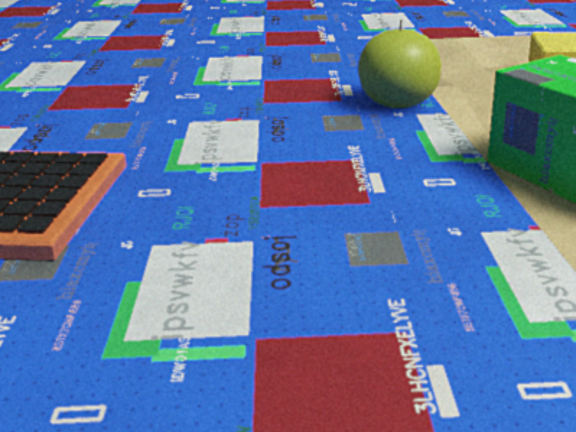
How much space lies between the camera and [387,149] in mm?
545

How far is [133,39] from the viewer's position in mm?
869

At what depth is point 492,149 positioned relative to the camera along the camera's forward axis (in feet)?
1.67

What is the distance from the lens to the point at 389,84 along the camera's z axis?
23.11 inches

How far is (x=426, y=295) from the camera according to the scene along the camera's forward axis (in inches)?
14.80

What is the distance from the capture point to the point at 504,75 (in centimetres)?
47.6

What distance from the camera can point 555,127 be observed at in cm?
45.1

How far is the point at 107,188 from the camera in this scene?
19.33 inches

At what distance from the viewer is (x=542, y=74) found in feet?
1.54
